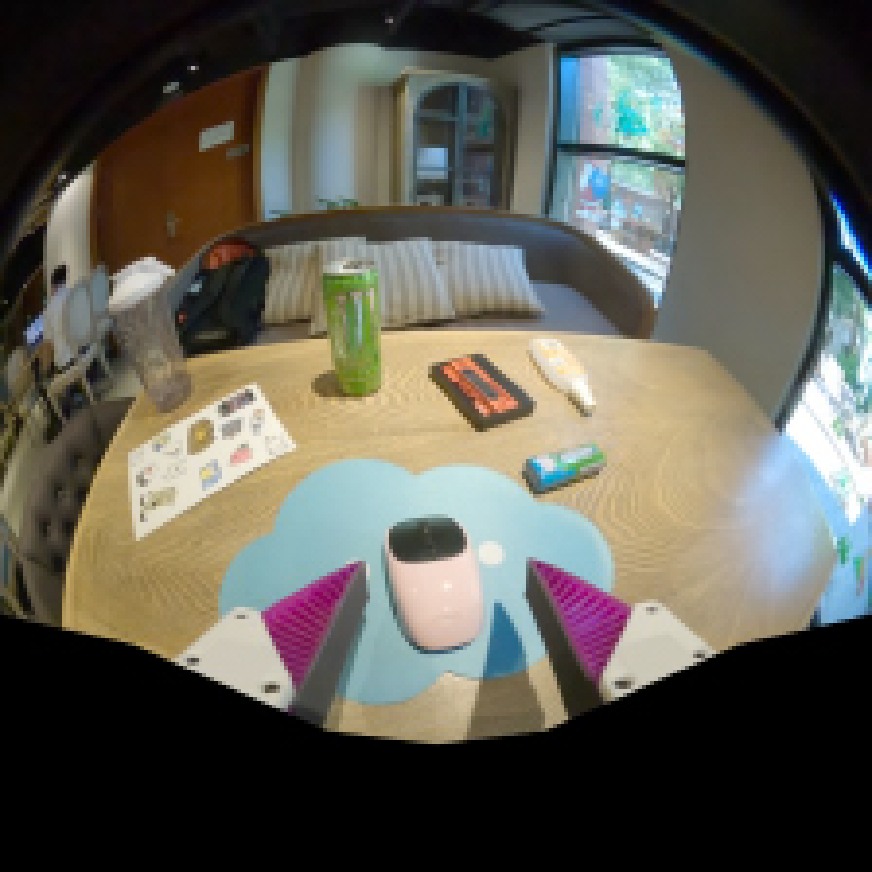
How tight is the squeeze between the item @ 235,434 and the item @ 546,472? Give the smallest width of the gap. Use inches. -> About 8.9 inches.
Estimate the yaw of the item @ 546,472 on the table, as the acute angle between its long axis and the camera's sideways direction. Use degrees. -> About 20°.
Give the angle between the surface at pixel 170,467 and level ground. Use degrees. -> About 1°.
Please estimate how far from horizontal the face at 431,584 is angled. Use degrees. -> About 8°.
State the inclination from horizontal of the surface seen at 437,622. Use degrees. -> About 30°.
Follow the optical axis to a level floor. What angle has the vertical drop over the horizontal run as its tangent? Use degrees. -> About 44°.
